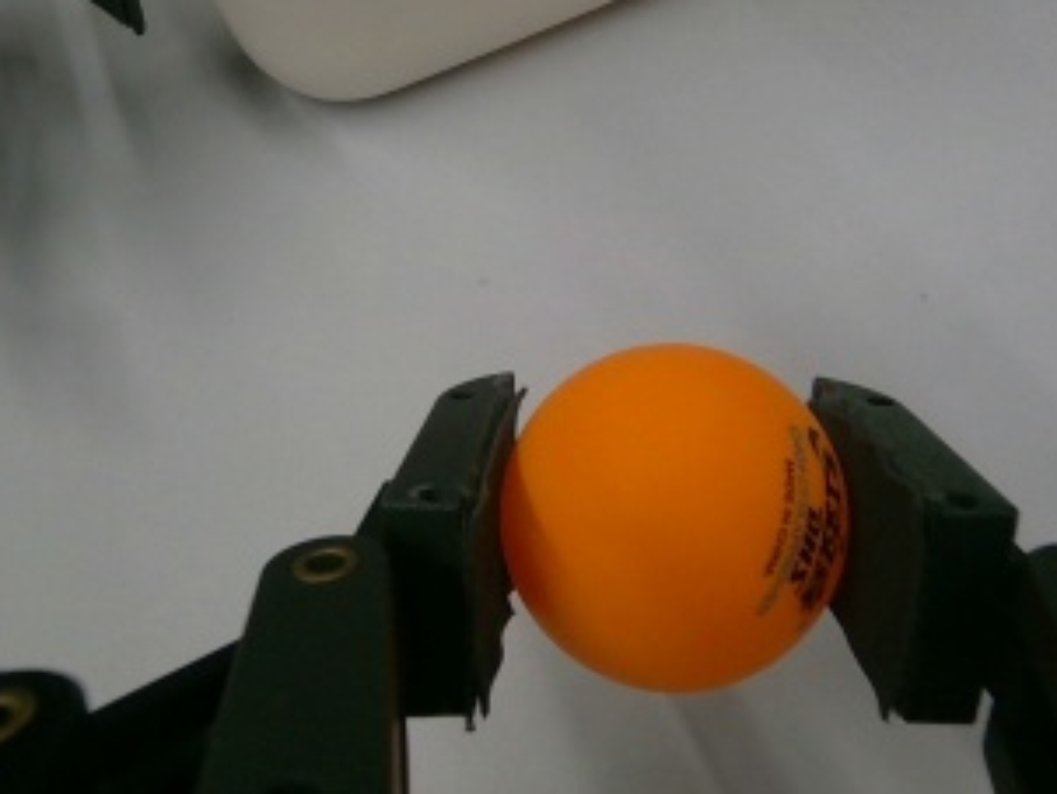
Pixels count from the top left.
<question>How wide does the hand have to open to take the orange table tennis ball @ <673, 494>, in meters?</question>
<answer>The width of the orange table tennis ball @ <673, 494> is 0.036 m.</answer>
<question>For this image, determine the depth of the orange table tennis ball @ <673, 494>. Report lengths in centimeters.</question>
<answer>The orange table tennis ball @ <673, 494> is at a depth of 7.4 cm.</answer>
